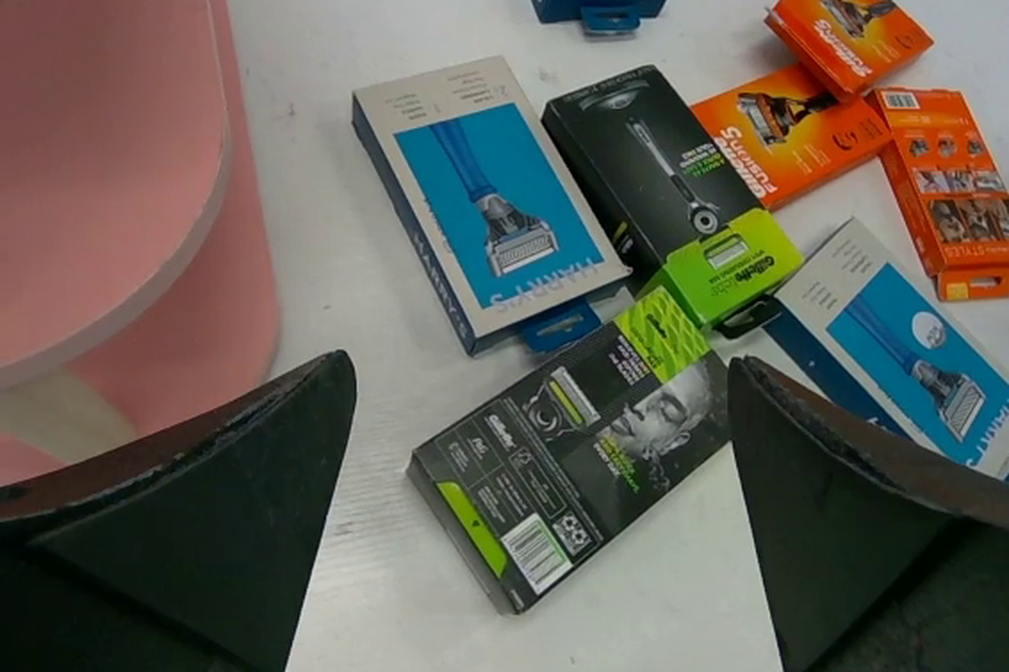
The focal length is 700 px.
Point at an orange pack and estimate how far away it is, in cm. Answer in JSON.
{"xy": [842, 27], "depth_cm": 60.0}
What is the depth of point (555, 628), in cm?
38.7
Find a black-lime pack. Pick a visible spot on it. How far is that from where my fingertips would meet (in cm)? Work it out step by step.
Where the fingertips would meet: at (543, 366), depth ~ 14.9 cm
Black-lime pack: at (560, 460), depth ~ 37.0 cm
Ahead = object depth - fingertip depth = 37.0 - 14.9 = 22.1 cm
Right of the fingertips ~ 0.2 cm
Down from the fingertips ~ 7.5 cm
Total distance = sqrt(ahead**2 + right**2 + down**2) = sqrt(22.1**2 + 0.2**2 + 7.5**2) = 23.3 cm
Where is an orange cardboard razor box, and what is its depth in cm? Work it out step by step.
Location: (965, 223)
Opposite edges: (907, 89), (995, 296)
Size in the image = sqrt((995 - 907)**2 + (296 - 89)**2) = 225 px
Physical size ~ 19.6 cm
Distance = focal length * physical size / size in the image = 700 * 19.6 / 225 = 61.0 cm
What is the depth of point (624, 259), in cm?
46.7
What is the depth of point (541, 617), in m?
0.387
